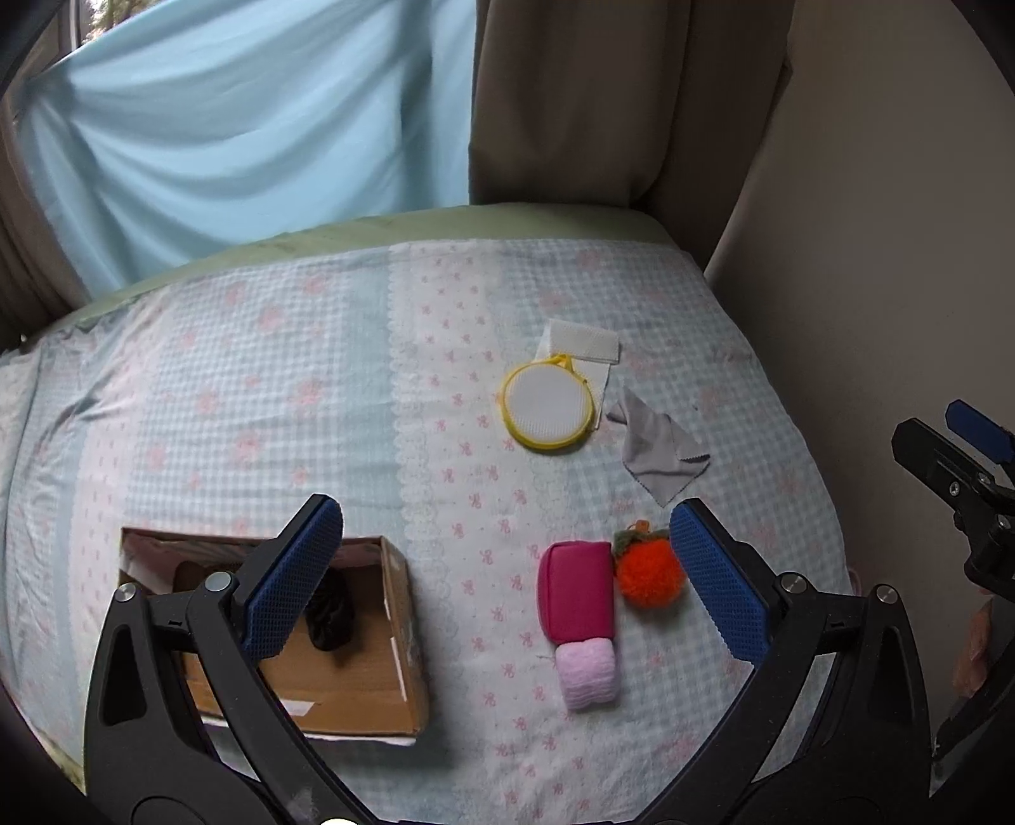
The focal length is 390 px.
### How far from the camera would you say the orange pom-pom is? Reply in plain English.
As far as I can tell, the orange pom-pom is 12.3 inches from the camera.

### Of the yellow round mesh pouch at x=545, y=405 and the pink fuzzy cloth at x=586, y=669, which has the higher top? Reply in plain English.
The one that's taller is the pink fuzzy cloth.

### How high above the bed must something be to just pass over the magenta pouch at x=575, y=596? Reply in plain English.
Measured up from the bed, the highest point of the magenta pouch at x=575, y=596 is at 1.7 inches.

